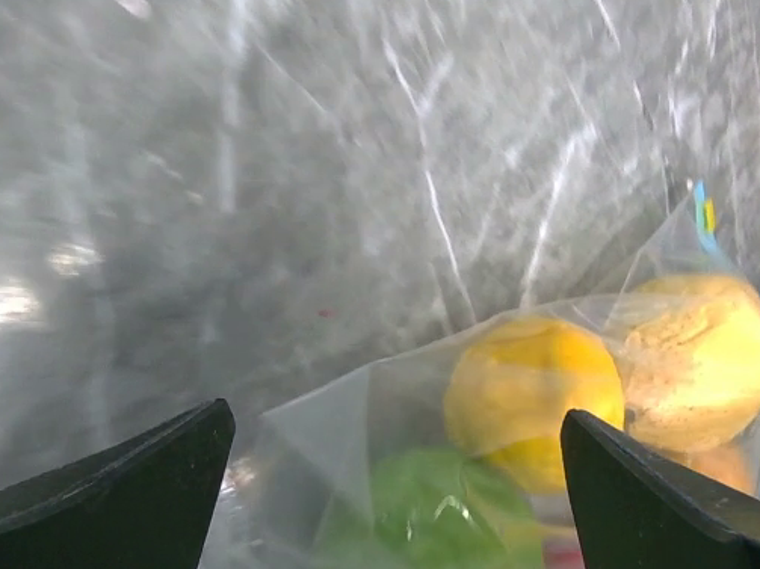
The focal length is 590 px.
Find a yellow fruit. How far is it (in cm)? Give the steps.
Location: (535, 369)
Edges: (496, 465), (581, 328)
Span in the image = √((581 − 496)² + (465 − 328)²) = 161 px
Real span ≈ 5.4 cm
Depth = focal length × real span ÷ span in the image = 590 × 5.4 ÷ 161 = 19.8 cm
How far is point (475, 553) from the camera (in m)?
0.18
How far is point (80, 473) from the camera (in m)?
0.10
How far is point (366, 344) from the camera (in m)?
0.22
